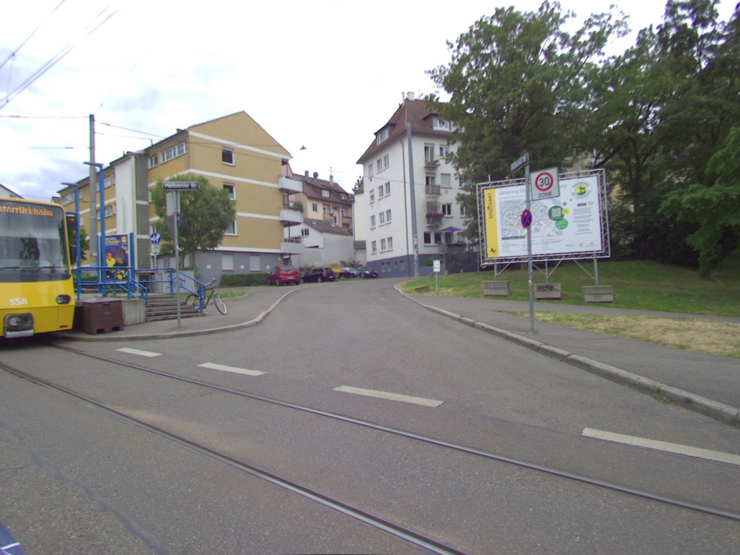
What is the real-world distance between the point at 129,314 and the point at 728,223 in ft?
69.1

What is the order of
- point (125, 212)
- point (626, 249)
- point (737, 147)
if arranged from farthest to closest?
point (125, 212)
point (626, 249)
point (737, 147)

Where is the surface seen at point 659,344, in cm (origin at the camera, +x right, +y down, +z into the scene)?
(520, 117, 870)

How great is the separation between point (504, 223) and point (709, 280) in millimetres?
11978

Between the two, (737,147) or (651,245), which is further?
(651,245)

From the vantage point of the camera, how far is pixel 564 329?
423 inches

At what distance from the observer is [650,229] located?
27693 millimetres

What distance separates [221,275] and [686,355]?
106 ft

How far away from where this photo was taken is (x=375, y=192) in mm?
52263

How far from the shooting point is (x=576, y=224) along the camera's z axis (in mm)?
19959

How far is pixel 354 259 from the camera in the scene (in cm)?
5774

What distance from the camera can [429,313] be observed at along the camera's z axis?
1560 cm

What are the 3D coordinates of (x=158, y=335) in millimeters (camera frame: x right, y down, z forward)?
(-5069, 1356, 10752)

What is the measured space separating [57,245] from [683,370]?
43.5ft

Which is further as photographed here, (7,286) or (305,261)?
(305,261)

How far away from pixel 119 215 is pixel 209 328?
1216 inches

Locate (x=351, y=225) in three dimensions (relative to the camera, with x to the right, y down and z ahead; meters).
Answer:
(-2.57, -6.98, 63.82)

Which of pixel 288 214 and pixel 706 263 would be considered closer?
pixel 706 263

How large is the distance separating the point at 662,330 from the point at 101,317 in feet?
42.4

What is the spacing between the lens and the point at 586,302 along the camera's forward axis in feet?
63.7

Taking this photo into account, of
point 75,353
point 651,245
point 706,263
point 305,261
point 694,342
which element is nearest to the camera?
point 694,342

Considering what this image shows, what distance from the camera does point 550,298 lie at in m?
19.9

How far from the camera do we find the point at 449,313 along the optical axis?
14353mm
